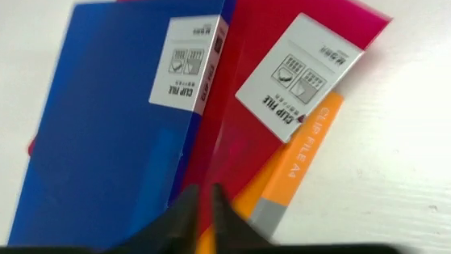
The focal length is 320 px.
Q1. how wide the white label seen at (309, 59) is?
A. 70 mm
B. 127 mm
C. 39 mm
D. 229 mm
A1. A

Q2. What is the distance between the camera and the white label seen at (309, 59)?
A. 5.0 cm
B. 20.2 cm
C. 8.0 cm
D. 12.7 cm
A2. B

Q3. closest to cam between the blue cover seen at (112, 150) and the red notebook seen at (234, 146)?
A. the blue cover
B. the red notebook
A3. B

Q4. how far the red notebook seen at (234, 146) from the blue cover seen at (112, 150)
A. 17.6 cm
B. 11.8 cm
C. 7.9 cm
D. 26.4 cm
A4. B

